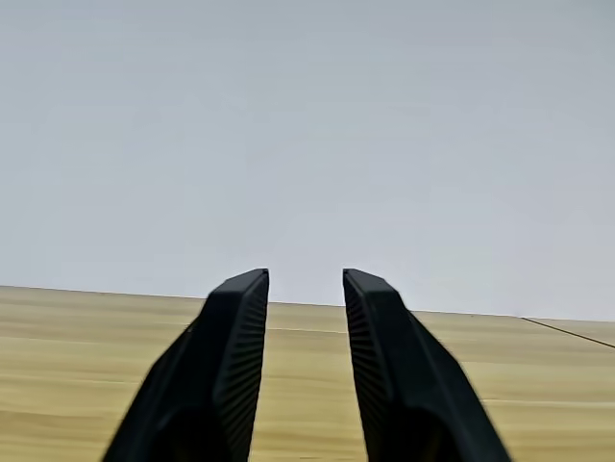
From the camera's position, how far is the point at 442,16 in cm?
63.7

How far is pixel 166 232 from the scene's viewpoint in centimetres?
70.4

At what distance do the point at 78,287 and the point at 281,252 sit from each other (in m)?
0.521

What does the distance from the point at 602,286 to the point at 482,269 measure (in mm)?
292

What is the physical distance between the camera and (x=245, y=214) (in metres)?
0.696

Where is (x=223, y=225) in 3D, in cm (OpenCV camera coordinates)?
(-20.1, -5.6, 70.1)

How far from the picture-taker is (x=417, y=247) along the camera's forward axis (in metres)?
0.706

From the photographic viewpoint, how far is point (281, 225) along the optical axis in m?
0.700

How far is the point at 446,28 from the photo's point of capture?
2.116ft

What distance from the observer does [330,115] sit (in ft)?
2.189

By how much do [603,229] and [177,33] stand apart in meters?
1.087

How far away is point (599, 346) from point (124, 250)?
1.024 meters

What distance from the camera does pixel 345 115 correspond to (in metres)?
0.667

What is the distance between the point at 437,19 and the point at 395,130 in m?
0.248

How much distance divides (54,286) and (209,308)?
914 millimetres

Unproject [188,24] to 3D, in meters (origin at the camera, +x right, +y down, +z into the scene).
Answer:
(-0.263, -0.499, 0.648)

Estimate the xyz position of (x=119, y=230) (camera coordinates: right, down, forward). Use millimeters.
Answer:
(-452, -45, 704)

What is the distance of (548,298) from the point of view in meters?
0.716
